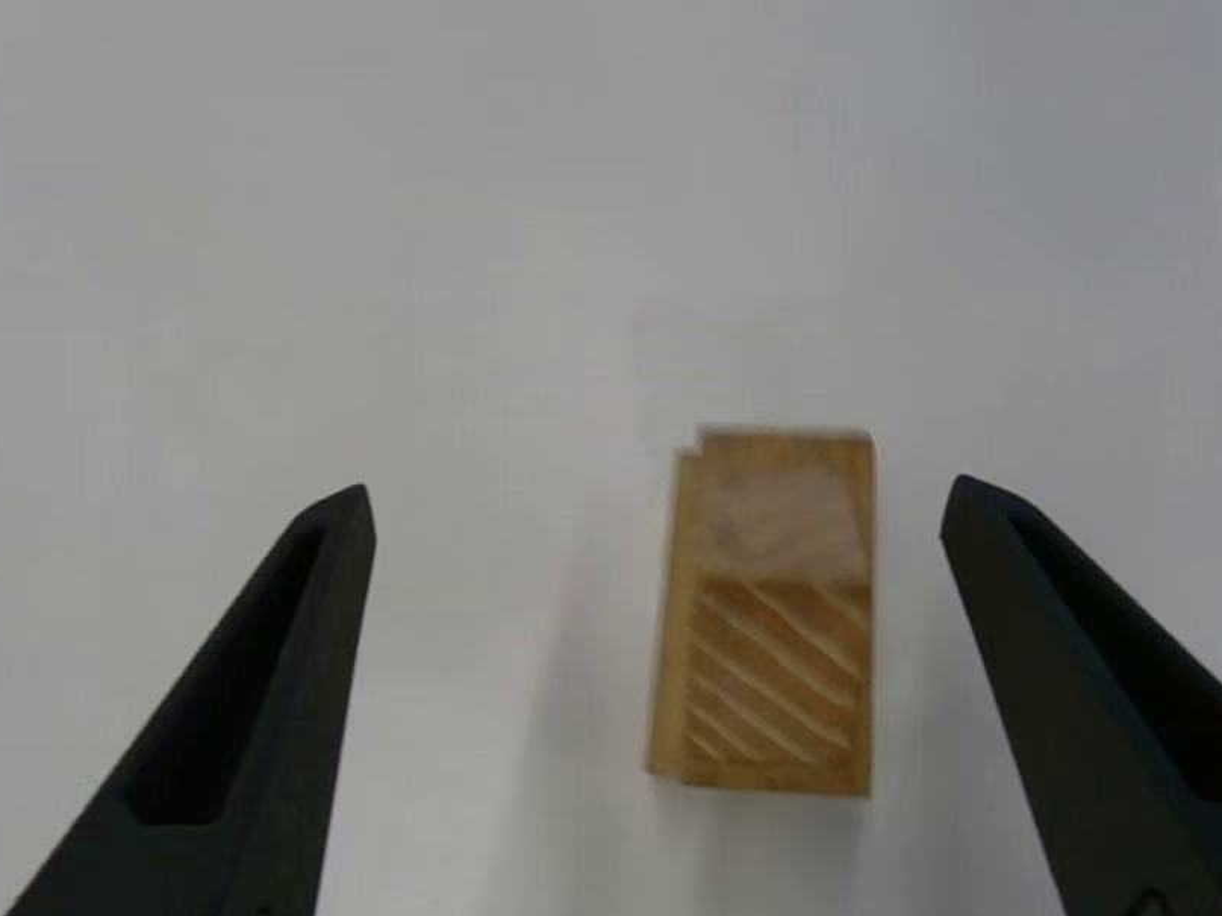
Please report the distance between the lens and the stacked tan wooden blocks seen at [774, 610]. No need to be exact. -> ~16 centimeters
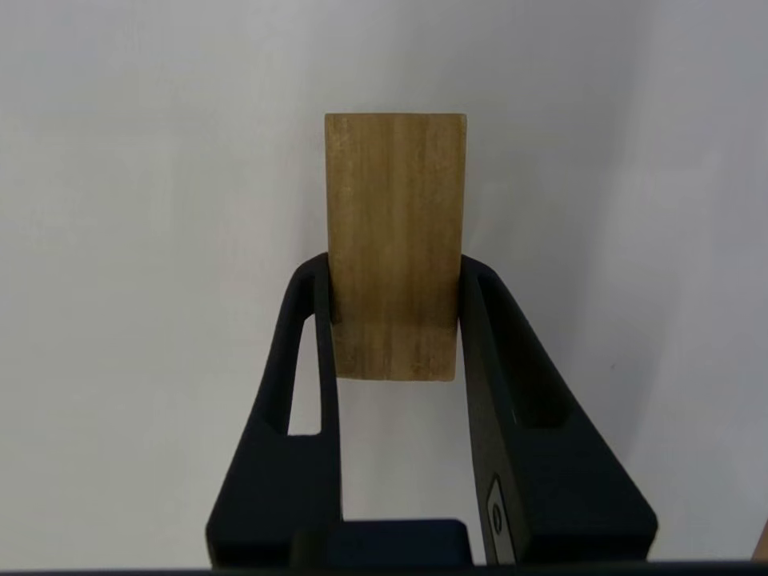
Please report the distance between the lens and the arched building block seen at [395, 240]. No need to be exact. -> ~11 centimeters
